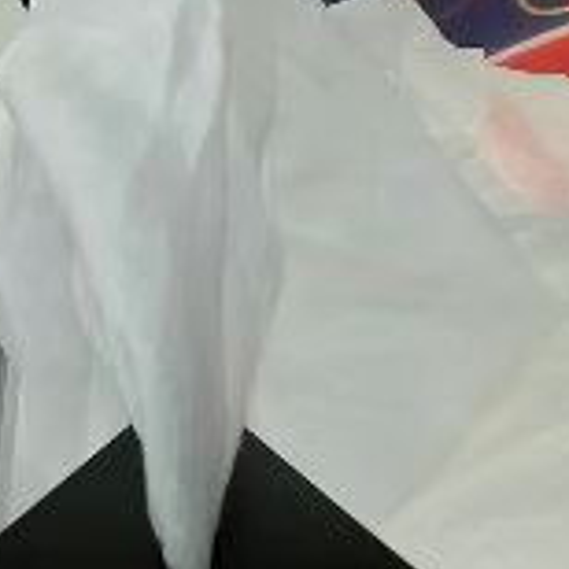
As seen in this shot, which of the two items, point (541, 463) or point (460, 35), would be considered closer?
point (541, 463)

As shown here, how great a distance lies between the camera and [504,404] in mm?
334

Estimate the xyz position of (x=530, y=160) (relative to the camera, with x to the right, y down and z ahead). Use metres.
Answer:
(0.122, -0.062, 0.445)

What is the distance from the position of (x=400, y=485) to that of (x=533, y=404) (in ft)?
0.190

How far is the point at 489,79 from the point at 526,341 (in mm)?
203

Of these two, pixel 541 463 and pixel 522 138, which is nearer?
pixel 541 463

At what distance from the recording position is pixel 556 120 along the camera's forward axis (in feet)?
1.498

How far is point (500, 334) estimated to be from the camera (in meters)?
0.353

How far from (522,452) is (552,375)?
0.035 meters

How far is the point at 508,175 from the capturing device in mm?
443

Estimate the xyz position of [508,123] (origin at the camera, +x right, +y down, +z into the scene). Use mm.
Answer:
(116, -84, 467)

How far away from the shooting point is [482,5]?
1.895 feet

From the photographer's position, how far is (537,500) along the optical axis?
0.986 ft

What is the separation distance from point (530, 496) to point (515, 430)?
30 millimetres

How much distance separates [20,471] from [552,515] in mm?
314

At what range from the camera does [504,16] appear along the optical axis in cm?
56.4

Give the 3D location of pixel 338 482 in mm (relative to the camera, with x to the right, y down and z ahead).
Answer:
(21, 78, 335)

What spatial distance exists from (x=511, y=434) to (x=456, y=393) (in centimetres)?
2.7

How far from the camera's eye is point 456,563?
0.992ft

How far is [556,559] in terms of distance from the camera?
28.2 cm
